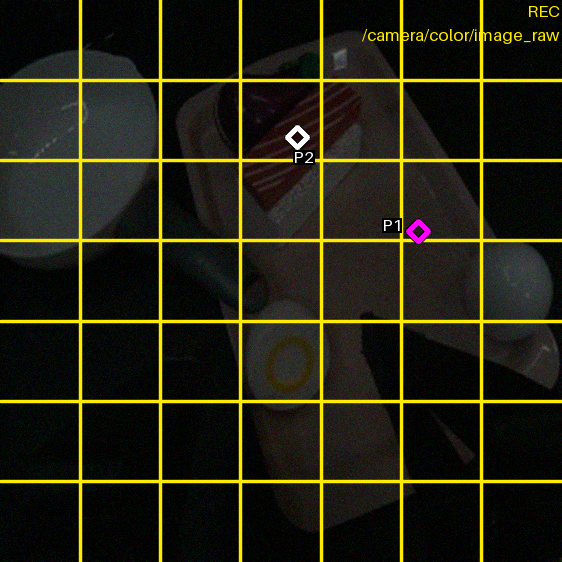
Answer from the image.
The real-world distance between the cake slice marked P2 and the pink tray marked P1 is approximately 8.0 centimeters.
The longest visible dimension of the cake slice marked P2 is 7.5 centimeters.
